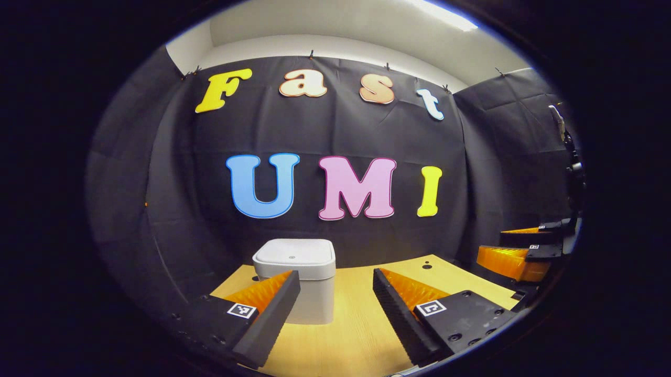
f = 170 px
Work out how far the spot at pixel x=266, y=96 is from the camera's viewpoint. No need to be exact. 63cm
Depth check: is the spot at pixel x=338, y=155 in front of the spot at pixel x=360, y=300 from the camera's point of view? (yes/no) No
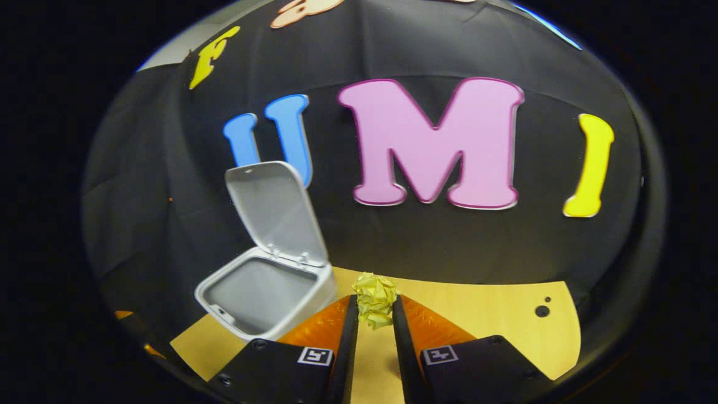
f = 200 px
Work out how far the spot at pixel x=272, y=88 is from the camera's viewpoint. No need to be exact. 39cm
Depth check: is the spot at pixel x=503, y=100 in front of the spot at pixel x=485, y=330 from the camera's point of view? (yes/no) Yes
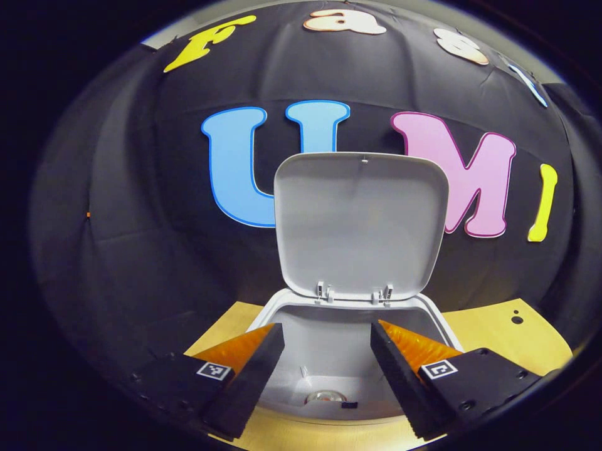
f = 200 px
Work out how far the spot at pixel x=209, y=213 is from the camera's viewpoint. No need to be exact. 47cm
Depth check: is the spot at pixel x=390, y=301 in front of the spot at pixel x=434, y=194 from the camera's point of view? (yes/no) No
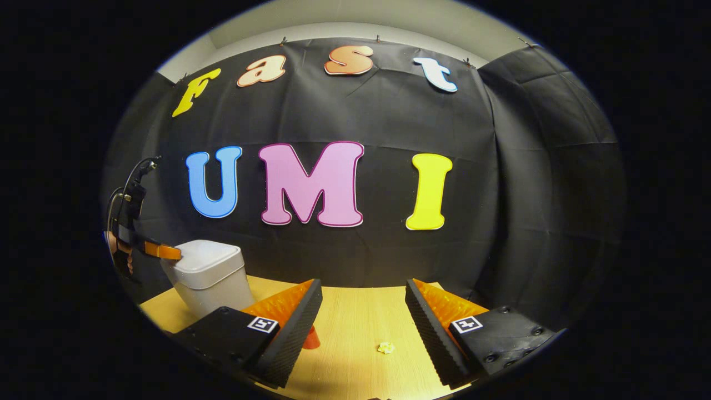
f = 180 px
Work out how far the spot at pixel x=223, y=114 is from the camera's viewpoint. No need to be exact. 48cm
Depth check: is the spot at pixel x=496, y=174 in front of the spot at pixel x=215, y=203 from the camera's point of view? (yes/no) No
